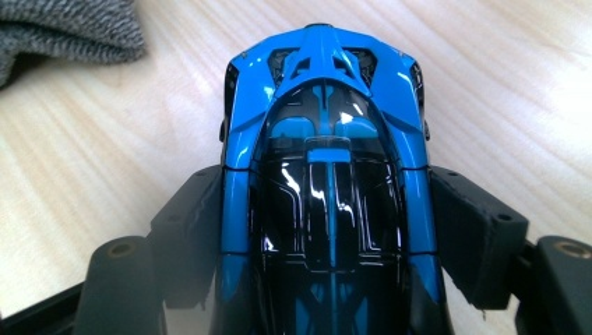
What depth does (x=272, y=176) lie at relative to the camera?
8.1 cm

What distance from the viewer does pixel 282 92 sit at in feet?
0.285

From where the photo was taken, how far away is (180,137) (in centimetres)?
12.5

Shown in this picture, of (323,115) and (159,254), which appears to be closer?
(159,254)

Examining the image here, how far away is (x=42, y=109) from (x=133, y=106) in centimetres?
3.8

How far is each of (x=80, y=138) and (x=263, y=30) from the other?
93 mm

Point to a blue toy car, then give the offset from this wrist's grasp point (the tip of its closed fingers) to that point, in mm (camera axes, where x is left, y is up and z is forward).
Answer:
[324,173], offset (1, 7, -34)

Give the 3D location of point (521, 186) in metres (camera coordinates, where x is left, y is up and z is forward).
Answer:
(-0.092, -0.007, 0.122)

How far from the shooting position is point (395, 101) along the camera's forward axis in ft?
0.286

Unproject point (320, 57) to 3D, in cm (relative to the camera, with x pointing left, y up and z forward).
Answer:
(-0.8, 3.2, 8.9)

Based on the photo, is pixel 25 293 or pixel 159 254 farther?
pixel 25 293

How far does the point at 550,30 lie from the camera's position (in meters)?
0.149

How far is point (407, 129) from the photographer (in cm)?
8.5

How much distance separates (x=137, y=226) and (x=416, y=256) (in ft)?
0.317

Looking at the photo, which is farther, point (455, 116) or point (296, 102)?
point (455, 116)

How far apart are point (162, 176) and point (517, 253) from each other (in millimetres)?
115

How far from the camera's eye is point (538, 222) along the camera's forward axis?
117 millimetres

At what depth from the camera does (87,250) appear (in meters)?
0.109
